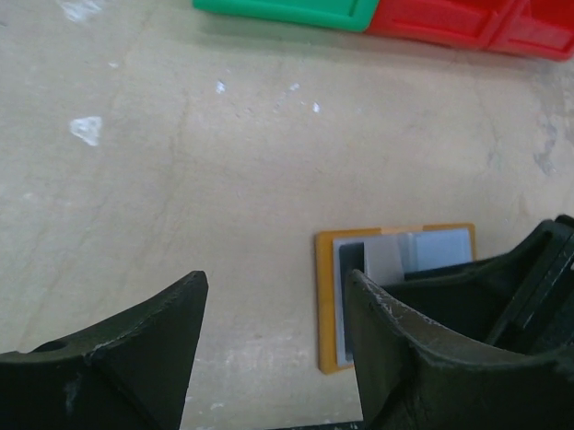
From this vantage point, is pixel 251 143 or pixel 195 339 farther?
pixel 251 143

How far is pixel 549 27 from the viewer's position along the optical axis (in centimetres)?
30.4

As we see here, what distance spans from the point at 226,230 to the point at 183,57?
11.4cm

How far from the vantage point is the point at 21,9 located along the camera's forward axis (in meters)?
0.198

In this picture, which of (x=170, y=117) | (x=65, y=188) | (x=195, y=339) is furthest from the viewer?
(x=170, y=117)

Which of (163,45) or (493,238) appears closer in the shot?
(163,45)

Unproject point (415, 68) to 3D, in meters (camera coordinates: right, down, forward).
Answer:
(0.110, -0.125, 0.304)

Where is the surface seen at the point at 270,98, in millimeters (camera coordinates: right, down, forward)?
(-12, -81, 252)

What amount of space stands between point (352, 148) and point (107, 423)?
243 mm

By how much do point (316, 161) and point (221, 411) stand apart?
18.1cm

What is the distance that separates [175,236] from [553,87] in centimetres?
41.7

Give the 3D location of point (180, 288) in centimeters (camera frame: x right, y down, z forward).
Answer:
(-3.5, 2.4, 11.8)

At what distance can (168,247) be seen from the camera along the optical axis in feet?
0.727

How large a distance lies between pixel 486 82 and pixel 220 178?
277 millimetres

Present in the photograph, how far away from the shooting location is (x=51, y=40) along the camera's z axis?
0.202 metres

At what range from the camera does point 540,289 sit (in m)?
0.155

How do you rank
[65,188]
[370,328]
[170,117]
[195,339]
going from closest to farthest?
[370,328]
[195,339]
[65,188]
[170,117]

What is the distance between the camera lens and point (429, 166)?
0.306 m

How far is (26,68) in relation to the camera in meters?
0.197

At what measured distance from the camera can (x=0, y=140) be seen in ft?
0.628

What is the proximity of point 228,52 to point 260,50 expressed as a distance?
23mm

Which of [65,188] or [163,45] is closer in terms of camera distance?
[65,188]

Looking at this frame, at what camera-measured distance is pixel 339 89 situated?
0.899 ft
